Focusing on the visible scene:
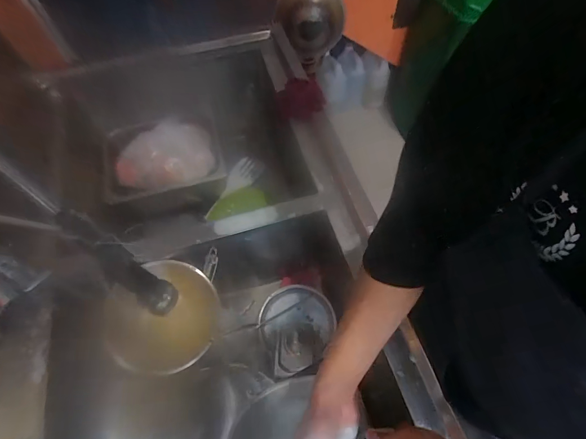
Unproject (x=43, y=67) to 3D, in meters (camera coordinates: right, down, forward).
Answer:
(-0.576, -0.351, 0.767)

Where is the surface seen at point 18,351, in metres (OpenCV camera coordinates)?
(-0.442, 0.213, 0.537)

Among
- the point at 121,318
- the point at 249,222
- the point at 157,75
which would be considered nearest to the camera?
the point at 121,318

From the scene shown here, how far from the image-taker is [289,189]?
1130mm

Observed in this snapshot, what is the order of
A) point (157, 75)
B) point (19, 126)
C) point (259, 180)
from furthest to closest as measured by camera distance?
point (259, 180) → point (157, 75) → point (19, 126)

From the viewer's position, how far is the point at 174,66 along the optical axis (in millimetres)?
870

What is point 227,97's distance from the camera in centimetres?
106.6

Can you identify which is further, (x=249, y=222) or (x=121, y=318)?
(x=249, y=222)

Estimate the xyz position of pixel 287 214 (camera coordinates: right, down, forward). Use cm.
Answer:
(-1.1, -0.9, 64.0)

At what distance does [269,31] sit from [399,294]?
35.24 inches

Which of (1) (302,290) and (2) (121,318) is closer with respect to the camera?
(2) (121,318)

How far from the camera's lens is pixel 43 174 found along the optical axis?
85.1 cm

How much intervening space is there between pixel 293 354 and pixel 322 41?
129.0 cm

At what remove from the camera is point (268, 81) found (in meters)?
1.016

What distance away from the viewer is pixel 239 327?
0.702 meters

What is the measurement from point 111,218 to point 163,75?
419 millimetres

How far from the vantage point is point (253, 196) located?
1.061 meters

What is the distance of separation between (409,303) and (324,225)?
0.293 meters

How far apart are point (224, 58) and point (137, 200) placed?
1.471 feet

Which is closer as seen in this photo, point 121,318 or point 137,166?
point 121,318

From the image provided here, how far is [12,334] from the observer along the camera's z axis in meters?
0.532

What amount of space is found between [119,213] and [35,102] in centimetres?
32.1

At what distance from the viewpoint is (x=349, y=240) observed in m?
0.610
